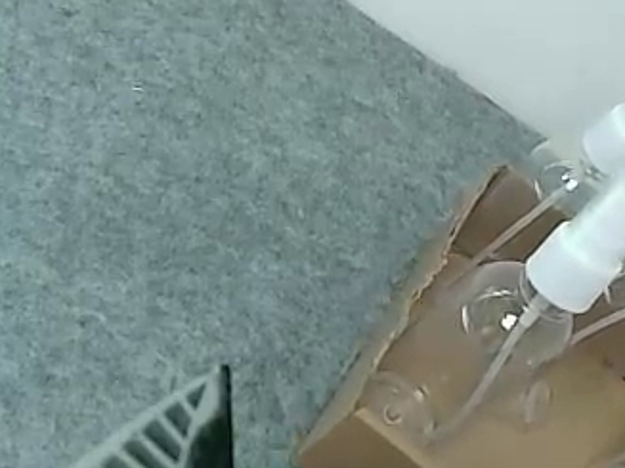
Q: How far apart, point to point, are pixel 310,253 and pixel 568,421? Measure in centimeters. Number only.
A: 14.5
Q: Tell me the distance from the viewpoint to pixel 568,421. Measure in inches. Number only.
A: 15.7
